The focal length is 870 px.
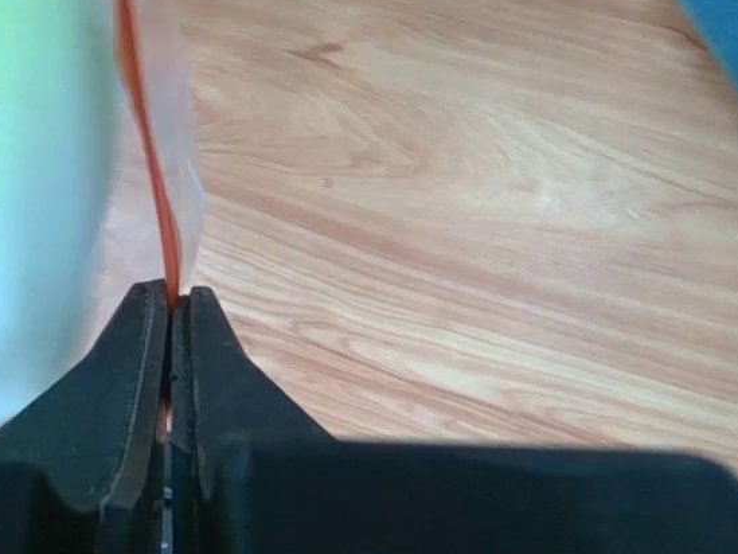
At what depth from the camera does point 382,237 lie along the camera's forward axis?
421 mm

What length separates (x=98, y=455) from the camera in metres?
0.076

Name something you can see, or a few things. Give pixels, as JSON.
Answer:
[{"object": "orange-red zip strip", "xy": [156, 175]}]

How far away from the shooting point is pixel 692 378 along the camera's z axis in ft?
1.407

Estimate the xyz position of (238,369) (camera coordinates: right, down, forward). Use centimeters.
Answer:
(-1.6, 1.1, 10.5)

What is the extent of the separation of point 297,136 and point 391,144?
0.044 metres

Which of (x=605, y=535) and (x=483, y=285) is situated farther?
(x=483, y=285)

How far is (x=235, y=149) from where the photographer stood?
41.5 centimetres

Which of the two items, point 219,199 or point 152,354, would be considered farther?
point 219,199

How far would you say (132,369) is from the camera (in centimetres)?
10.2

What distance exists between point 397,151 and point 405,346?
9.3 centimetres

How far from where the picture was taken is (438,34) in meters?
0.403

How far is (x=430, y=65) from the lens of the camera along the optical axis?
0.406m

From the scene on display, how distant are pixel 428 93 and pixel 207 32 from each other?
0.108 meters

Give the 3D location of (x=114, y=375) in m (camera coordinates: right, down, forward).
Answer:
(-0.030, 0.012, 0.099)

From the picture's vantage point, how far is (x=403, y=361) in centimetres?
43.2

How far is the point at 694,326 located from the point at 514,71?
5.38 inches

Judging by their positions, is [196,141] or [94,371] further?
[196,141]
